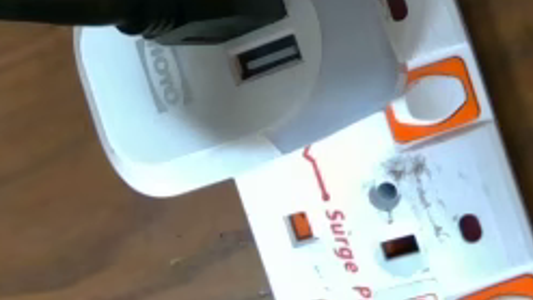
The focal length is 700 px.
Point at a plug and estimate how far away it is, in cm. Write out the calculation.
Location: (203, 108)
Edges: (89, 100), (378, 4)
Size in the image = sqrt((378 - 89)^2 + (100 - 4)^2) = 305 px
Physical size ≈ 6.4 cm
Depth = focal length * physical size / size in the image = 700 * 6.4 / 305 = 14.7 cm
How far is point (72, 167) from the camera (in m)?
0.217
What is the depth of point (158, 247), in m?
0.212
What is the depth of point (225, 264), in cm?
20.7
